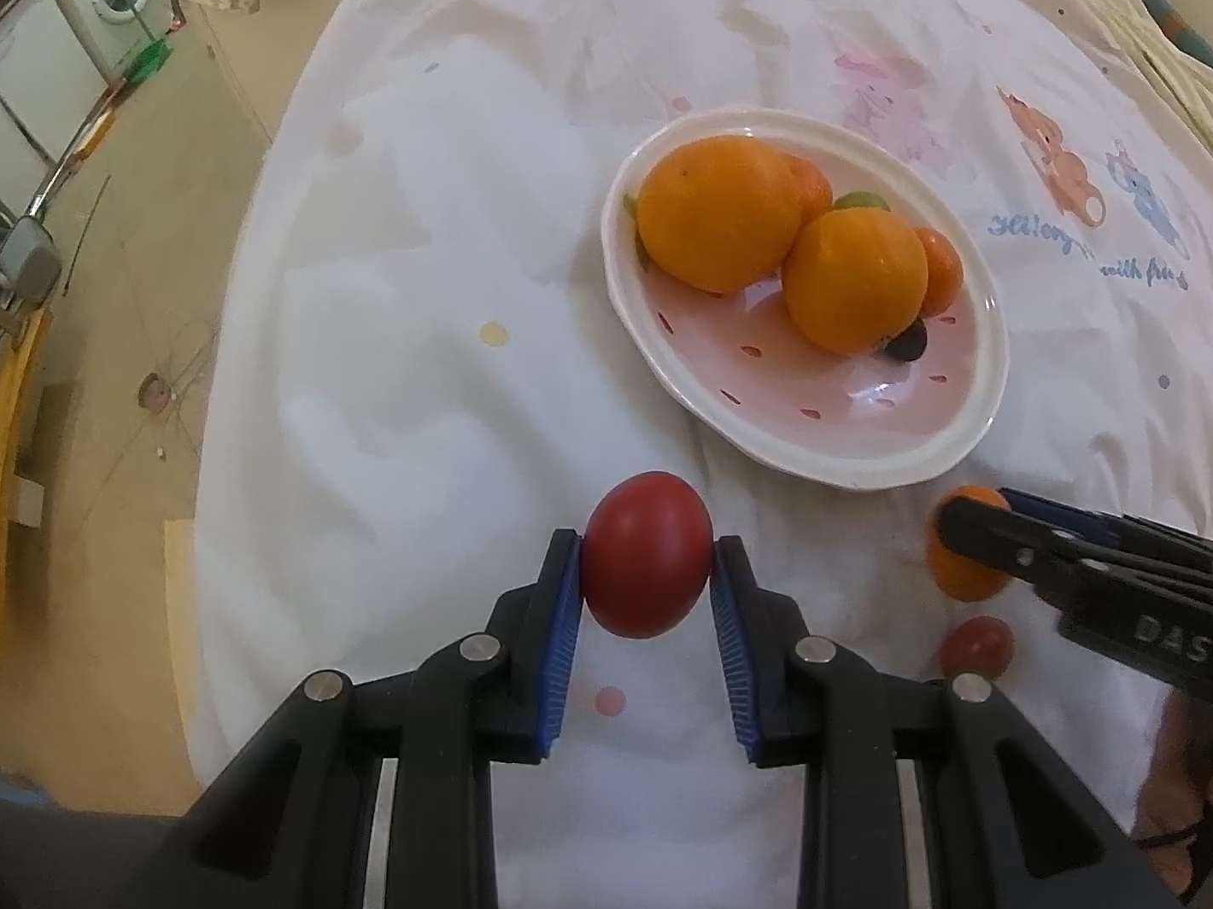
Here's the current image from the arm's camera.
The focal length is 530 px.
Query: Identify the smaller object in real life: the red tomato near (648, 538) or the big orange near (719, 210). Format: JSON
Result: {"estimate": "red tomato"}
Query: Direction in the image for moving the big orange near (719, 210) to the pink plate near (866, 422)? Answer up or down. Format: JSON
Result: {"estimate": "down"}
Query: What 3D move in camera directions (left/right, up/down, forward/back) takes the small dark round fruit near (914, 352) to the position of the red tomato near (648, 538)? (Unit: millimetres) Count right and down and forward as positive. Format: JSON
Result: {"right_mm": -124, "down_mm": 55, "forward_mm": -112}
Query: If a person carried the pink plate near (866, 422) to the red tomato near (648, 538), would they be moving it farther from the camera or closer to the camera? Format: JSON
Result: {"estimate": "closer"}
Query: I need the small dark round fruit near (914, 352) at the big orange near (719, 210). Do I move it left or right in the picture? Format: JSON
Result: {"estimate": "left"}
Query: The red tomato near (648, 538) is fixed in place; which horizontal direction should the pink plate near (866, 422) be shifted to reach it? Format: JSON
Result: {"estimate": "left"}
